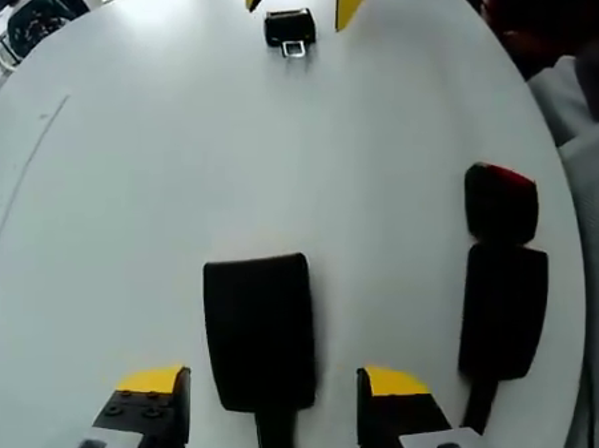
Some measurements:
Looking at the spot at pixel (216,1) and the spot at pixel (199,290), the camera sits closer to the spot at pixel (199,290).
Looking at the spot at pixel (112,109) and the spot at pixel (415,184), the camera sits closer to the spot at pixel (415,184).
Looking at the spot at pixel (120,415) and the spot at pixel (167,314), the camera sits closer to the spot at pixel (120,415).
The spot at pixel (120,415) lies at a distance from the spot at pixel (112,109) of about 27 cm.
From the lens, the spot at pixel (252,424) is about 13 cm away.
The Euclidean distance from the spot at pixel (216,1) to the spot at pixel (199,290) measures 39 cm.
